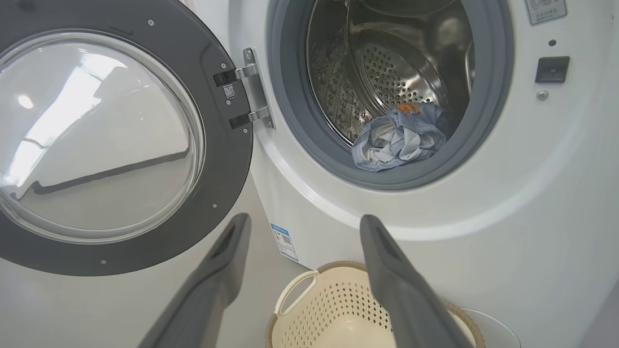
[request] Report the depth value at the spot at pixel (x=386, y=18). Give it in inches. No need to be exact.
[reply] 26 in
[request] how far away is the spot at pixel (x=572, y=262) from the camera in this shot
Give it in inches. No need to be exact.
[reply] 11 in
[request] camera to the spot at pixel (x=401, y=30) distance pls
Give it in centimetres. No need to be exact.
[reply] 66 cm
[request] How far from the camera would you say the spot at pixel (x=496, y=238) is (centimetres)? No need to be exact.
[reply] 33 cm
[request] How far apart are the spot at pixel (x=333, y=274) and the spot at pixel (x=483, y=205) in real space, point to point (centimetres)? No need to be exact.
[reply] 30 cm
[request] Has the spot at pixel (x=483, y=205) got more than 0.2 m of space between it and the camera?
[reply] Yep
